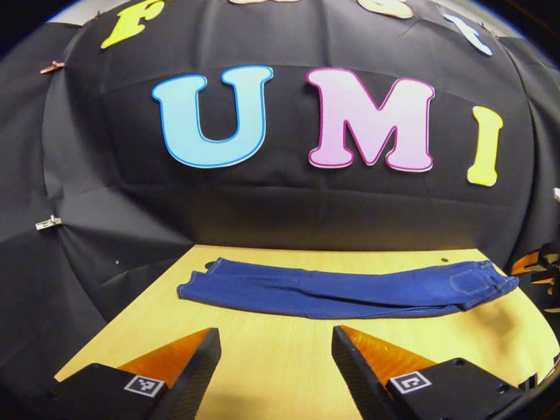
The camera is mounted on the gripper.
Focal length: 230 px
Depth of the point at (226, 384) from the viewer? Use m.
The camera is 0.272m from the point at (226, 384).
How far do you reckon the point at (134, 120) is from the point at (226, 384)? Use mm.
Estimated: 804mm.
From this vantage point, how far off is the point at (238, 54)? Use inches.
Roughly 18.6in.
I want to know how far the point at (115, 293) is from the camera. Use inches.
Maybe 26.3in.
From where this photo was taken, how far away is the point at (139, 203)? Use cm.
It's about 71.1cm away.
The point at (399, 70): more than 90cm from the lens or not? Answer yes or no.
No.
